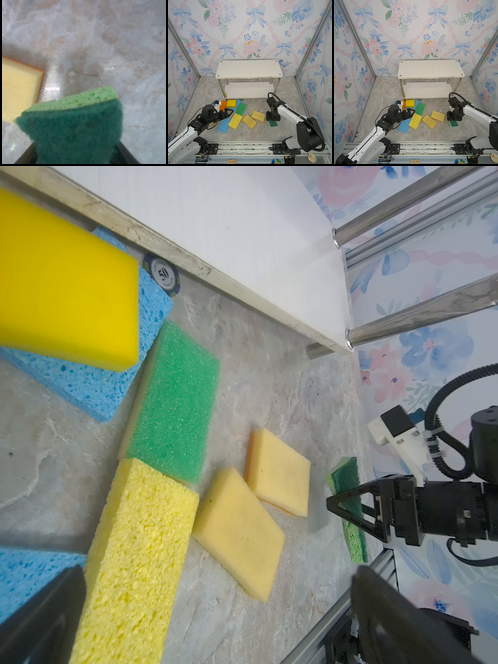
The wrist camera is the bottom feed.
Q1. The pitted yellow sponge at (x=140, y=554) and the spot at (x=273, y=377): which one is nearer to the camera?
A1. The pitted yellow sponge at (x=140, y=554).

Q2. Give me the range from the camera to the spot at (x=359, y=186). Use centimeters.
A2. Approximately 63.5 centimeters.

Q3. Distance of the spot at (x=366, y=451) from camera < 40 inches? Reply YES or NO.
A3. YES

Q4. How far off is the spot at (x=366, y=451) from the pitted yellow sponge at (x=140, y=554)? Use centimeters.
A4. My estimate is 61.1 centimeters.

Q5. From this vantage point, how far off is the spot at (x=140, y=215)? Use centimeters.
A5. 16.5 centimeters or so.

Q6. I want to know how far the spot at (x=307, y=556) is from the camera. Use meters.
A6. Estimated at 0.399 meters.

